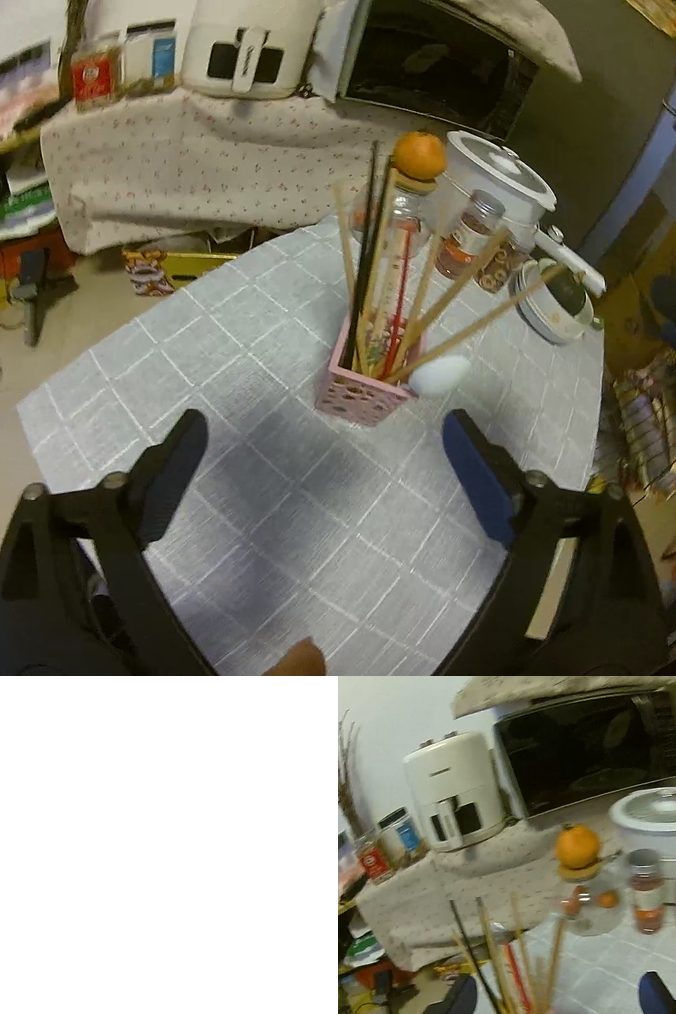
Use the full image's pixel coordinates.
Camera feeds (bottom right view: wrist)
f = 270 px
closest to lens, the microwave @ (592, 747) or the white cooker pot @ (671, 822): The white cooker pot
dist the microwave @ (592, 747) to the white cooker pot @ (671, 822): 10.6 inches
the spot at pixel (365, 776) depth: 34.7 inches
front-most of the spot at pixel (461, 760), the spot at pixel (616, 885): The spot at pixel (616, 885)
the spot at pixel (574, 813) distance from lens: 26.6 inches
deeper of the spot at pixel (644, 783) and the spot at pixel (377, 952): The spot at pixel (377, 952)
